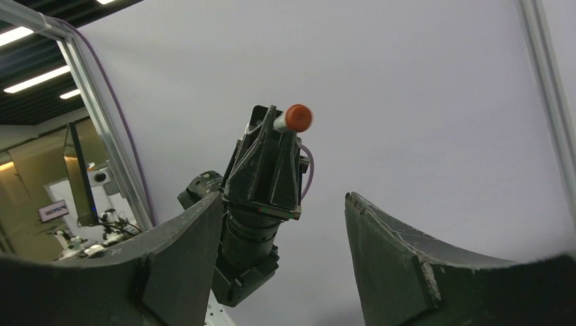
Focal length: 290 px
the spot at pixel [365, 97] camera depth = 27.6 in
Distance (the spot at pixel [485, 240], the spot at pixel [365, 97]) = 18.7 in
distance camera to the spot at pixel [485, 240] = 29.1 in
